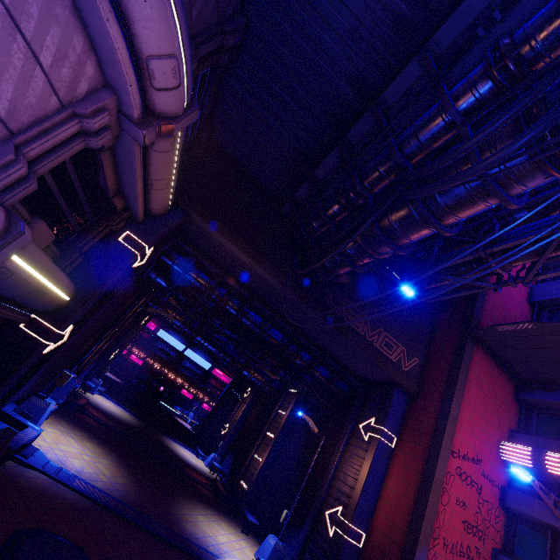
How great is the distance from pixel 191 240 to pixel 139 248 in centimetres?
326

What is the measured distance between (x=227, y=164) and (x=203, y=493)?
18131 millimetres

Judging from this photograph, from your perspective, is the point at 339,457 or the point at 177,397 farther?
the point at 177,397

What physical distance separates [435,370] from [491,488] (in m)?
4.81

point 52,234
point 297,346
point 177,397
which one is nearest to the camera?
point 52,234

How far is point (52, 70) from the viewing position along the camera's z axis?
470cm

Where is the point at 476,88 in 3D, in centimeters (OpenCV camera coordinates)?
(396, -386, 565)

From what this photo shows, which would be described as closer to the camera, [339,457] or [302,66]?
[302,66]

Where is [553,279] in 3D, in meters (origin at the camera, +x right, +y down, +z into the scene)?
(16.40, -0.03, 16.80)

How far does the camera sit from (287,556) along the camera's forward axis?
516 inches

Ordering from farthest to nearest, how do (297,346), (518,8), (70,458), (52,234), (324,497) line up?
(297,346)
(324,497)
(70,458)
(52,234)
(518,8)

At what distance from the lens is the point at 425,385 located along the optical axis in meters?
13.5

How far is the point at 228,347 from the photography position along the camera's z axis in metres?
23.7

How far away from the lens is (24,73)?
14.5 feet

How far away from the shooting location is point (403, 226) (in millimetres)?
7957

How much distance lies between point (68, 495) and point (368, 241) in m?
11.8

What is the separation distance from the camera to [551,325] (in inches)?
411

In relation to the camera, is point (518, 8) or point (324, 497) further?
point (324, 497)

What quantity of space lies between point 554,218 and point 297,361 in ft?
41.1

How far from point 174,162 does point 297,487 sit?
1715 cm

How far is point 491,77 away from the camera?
5.38 m

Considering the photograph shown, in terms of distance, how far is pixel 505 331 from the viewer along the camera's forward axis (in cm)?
1185

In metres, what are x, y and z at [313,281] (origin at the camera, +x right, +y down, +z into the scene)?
(1.54, 0.06, 12.78)
